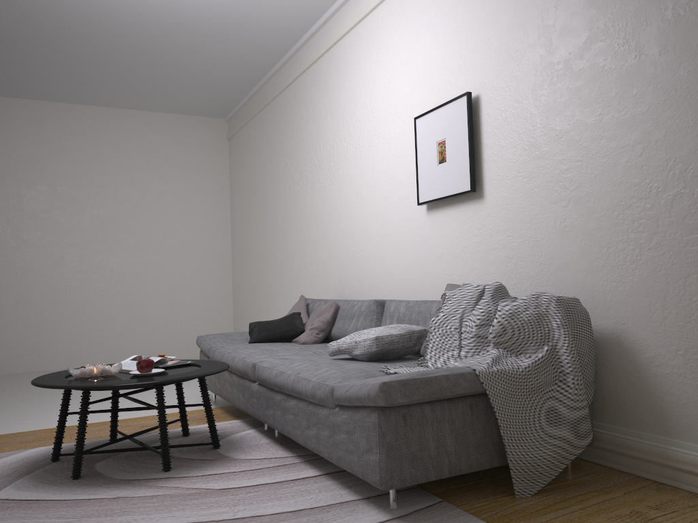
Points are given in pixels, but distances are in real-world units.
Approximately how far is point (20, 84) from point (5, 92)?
418mm

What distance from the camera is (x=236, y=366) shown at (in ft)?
12.1

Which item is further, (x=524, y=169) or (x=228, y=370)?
(x=228, y=370)

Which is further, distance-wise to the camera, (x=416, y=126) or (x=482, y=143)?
(x=416, y=126)

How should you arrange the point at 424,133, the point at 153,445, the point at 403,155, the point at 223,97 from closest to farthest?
1. the point at 153,445
2. the point at 424,133
3. the point at 403,155
4. the point at 223,97

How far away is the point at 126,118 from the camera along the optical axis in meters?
7.66

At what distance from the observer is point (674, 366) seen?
2383 millimetres

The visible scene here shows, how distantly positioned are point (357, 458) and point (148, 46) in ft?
16.2

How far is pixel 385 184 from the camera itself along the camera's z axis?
4.42 meters

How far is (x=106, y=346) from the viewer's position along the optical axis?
24.3ft

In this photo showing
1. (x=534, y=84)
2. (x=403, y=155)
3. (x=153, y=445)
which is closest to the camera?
(x=534, y=84)

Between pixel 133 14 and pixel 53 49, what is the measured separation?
1212mm

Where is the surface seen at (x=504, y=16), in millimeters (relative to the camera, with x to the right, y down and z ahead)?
(703, -1324, 3245)

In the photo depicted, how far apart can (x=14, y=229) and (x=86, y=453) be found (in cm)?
499

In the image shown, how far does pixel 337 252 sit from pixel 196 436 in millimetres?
2149

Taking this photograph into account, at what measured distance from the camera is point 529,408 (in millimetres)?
2388

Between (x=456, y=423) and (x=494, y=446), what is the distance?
210 mm

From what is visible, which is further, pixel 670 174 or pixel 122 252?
pixel 122 252

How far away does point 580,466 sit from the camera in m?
2.68

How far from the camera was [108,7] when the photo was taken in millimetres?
4950

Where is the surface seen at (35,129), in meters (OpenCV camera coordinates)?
(-4.02, -1.58, 7.18)

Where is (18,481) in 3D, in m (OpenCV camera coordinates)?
(-1.60, 0.99, 2.72)

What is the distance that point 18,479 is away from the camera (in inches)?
108
